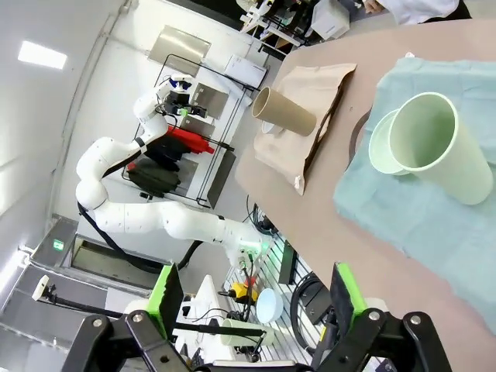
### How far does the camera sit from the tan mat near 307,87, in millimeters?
About 799 millimeters from the camera.

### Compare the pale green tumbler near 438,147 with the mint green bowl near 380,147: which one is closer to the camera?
I'd say the pale green tumbler.

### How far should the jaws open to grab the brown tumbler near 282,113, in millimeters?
I'd say 73 millimeters.

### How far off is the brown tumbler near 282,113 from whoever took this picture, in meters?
Around 0.686 meters.

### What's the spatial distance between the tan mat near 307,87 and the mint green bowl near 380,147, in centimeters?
It comes to 44.1 centimeters.

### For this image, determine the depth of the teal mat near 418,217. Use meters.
It's roughly 0.371 meters from the lens.

